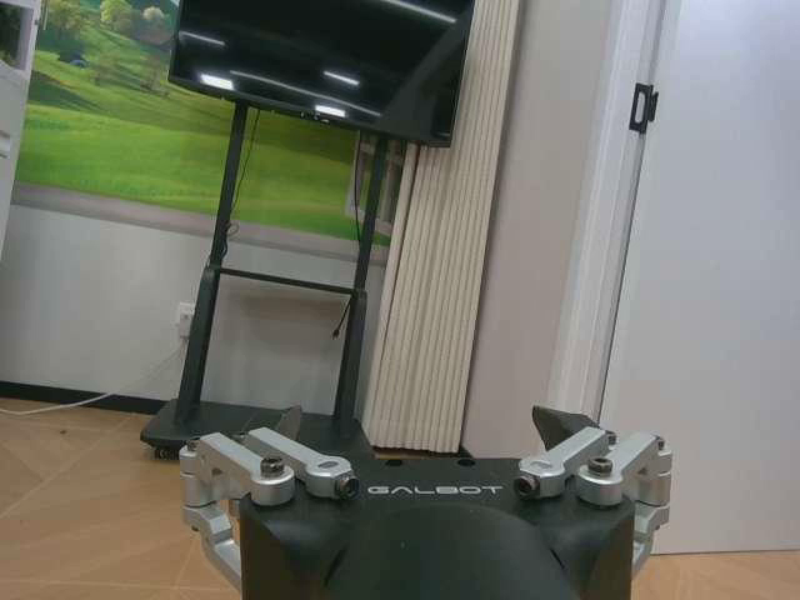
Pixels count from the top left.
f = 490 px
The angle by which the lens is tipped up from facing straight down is 89 degrees.
